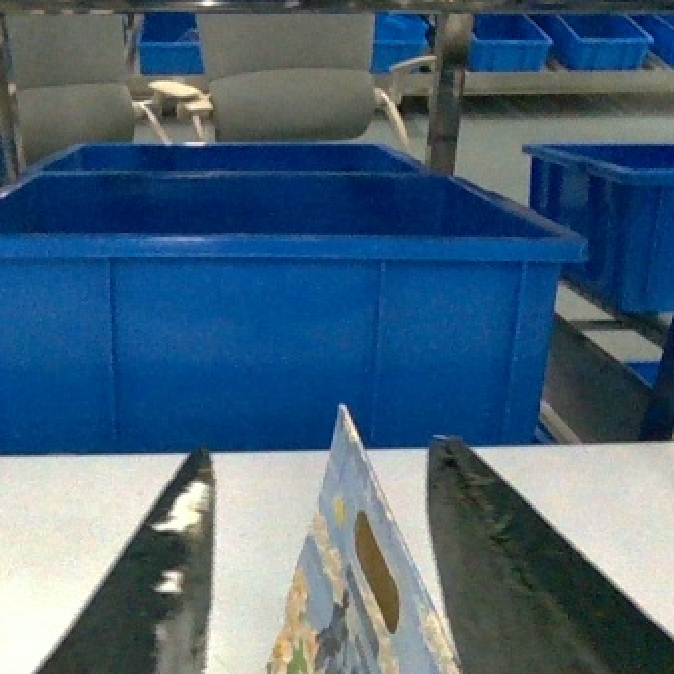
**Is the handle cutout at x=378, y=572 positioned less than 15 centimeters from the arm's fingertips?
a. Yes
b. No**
b

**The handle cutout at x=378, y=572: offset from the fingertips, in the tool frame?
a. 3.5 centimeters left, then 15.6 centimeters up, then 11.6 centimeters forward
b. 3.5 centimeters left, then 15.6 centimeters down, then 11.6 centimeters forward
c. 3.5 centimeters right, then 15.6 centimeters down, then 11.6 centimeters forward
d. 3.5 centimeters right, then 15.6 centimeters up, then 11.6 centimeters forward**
c

